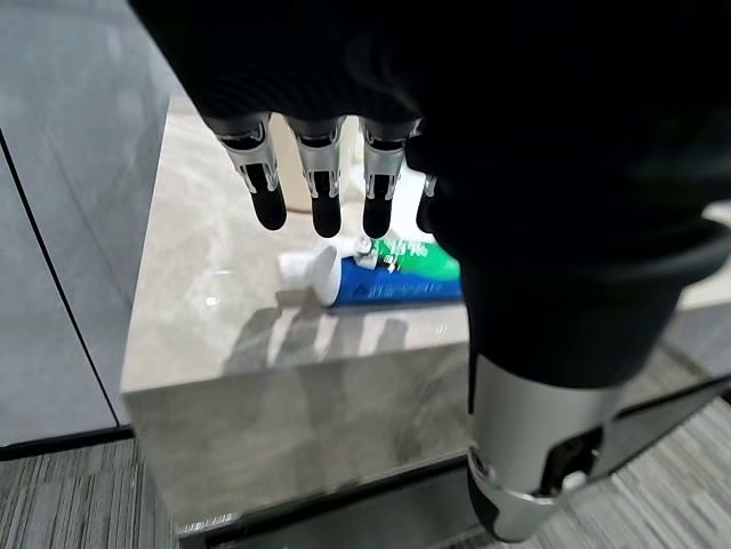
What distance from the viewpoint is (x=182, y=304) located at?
0.204m

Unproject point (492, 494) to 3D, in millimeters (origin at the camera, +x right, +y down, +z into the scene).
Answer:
(44, 73, 129)

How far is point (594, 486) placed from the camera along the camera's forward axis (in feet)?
3.177

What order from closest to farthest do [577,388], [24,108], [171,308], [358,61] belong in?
[358,61] → [577,388] → [171,308] → [24,108]

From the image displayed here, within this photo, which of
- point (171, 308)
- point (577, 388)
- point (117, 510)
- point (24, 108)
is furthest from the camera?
point (117, 510)

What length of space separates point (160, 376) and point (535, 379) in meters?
0.168

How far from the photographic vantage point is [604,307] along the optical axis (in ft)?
0.253

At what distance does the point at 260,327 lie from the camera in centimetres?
20.2

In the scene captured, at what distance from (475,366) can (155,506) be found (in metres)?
0.905

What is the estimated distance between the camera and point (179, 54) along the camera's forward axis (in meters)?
0.071

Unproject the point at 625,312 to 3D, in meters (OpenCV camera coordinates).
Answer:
(0.055, 0.004, 0.078)

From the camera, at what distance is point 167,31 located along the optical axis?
65 millimetres

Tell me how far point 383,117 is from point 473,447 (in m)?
0.109

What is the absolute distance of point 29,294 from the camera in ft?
1.820

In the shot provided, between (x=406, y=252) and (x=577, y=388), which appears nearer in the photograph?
(x=577, y=388)

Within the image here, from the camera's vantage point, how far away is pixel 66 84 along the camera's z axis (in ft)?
1.413

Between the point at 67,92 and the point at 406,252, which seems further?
the point at 67,92

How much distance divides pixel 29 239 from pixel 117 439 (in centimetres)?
52.1

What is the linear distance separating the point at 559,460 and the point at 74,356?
805 mm

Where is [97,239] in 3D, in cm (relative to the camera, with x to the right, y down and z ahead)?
(-41.9, -8.2, 54.8)

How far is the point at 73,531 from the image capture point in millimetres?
686

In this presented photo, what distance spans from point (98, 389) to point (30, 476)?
0.834 feet

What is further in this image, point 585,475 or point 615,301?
point 585,475
